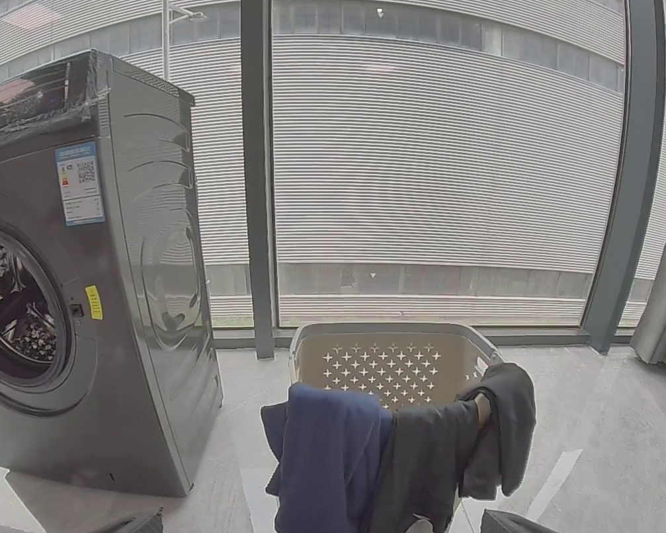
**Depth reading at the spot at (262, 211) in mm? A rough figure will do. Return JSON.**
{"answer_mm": 1064}

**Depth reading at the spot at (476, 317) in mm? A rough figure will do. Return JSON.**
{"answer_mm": 1406}

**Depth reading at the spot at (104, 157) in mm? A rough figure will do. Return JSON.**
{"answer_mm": 410}

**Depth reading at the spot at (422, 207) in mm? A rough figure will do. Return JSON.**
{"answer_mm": 1261}

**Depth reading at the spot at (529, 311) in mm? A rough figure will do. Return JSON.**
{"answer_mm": 1416}

